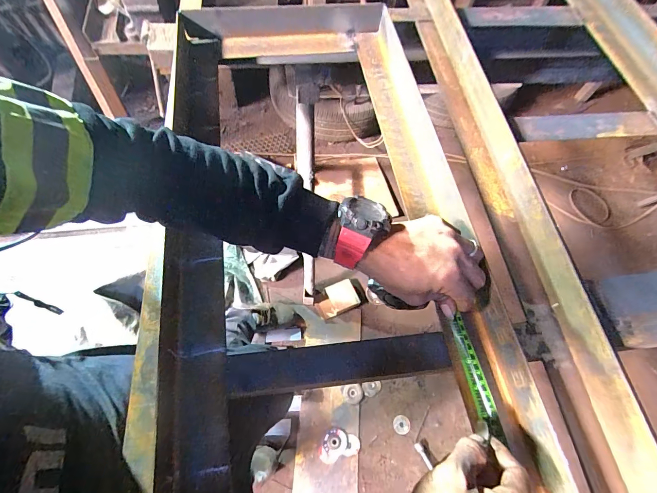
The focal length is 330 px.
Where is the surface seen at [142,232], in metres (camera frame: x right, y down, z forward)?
(-0.846, -0.065, 1.493)

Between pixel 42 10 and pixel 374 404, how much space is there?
1973 millimetres

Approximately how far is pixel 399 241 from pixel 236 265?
120.4 centimetres

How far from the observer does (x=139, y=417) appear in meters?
0.31

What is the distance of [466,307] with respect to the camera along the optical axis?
0.34m

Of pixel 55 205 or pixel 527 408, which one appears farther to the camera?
pixel 527 408

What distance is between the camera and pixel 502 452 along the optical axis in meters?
0.28

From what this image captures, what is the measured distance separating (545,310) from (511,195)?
15.4 cm

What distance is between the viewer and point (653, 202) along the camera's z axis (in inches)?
68.10

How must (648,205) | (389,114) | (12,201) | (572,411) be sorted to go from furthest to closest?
1. (648,205)
2. (389,114)
3. (572,411)
4. (12,201)

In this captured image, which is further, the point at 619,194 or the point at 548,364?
the point at 619,194

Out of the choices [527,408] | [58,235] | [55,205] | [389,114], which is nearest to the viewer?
[55,205]

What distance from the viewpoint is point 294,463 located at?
1144 mm

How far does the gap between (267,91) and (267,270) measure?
1163mm

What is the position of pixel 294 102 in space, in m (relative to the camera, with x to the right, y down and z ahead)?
(-0.180, -0.757, 1.728)

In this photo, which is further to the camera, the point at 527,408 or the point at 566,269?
the point at 566,269

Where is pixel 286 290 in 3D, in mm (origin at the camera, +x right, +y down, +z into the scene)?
(-182, 191, 1444)

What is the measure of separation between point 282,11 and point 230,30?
92mm

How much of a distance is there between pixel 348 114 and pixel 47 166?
5.358ft

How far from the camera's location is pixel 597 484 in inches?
12.07

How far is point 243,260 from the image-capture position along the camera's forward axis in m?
1.44

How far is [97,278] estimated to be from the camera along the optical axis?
57.21 inches

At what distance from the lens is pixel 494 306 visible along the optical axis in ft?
1.11
